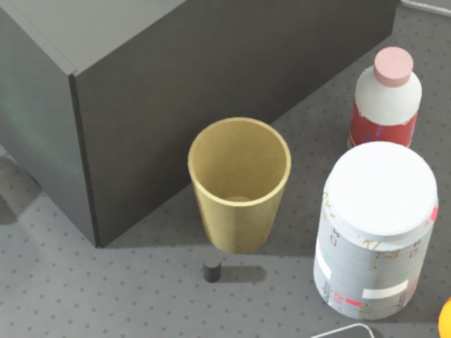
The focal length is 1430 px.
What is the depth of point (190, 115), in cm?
112.3
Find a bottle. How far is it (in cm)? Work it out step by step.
Position in the image: (385, 101)
Edges: (354, 96), (418, 105)
Size in the image = √((418 - 354)² + (105 - 96)²) = 65 px
Real size ≈ 5.1 cm
Depth = focal length × real size / size in the image = 1430 × 5.1 / 65 = 112.2 cm
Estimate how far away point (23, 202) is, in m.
1.204
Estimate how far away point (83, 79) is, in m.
0.969
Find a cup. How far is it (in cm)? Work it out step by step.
Position in the image: (239, 176)
Edges: (188, 169), (280, 199)
Size in the image = √((280 - 188)² + (199 - 169)²) = 97 px
Real size ≈ 7.5 cm
Depth = focal length × real size / size in the image = 1430 × 7.5 / 97 = 110.6 cm
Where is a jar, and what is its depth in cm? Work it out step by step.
Position in the image: (374, 229)
Edges: (321, 215), (427, 245)
Size in the image = √((427 - 321)² + (245 - 215)²) = 110 px
Real size ≈ 8.3 cm
Depth = focal length × real size / size in the image = 1430 × 8.3 / 110 = 107.9 cm
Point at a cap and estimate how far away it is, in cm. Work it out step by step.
Position in the image: (211, 267)
Edges: (203, 267), (220, 267)
Size in the image = 220 - 203 = 17 px
Real size ≈ 1.4 cm
Depth = focal length × real size / size in the image = 1430 × 1.4 / 17 = 117.8 cm
